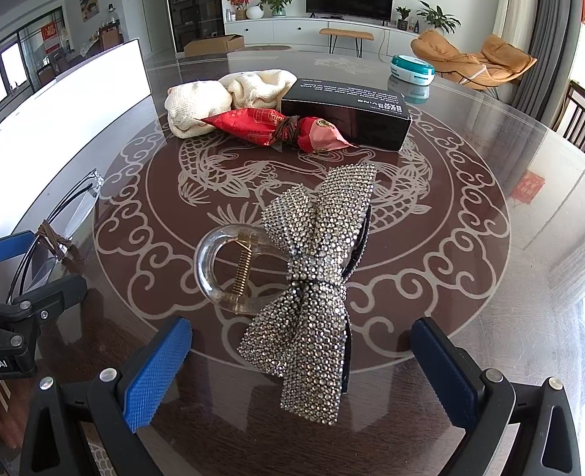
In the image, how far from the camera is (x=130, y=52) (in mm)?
246

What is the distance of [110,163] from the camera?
20.6cm

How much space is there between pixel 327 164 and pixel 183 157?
0.12m

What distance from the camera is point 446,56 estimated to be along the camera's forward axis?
121.5cm

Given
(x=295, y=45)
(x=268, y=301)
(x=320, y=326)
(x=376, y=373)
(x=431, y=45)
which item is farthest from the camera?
(x=295, y=45)

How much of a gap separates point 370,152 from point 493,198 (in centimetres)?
11.4

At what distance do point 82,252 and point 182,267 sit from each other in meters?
0.09

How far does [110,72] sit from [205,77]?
0.519 ft

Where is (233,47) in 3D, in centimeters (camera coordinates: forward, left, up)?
(215.6, 63.6, 201.3)

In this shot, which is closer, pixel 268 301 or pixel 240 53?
pixel 268 301

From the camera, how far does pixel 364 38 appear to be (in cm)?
173.0

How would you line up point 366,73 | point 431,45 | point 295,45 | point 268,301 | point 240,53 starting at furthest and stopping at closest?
point 295,45 > point 431,45 > point 240,53 > point 366,73 > point 268,301

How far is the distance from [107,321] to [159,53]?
15.537 feet

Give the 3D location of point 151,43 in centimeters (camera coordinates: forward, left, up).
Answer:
(295.9, 238.5, 326.8)

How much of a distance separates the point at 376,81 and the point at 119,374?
0.41 m

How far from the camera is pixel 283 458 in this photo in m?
0.08

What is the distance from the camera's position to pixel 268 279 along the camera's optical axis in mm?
130

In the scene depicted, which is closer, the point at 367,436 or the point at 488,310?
the point at 367,436

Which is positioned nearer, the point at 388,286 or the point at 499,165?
the point at 388,286

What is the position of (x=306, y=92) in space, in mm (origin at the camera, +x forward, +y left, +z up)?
(192, -11, 121)

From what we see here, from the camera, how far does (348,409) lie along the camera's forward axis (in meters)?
0.09

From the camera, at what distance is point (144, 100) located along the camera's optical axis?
310 mm

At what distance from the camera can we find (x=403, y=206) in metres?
0.16
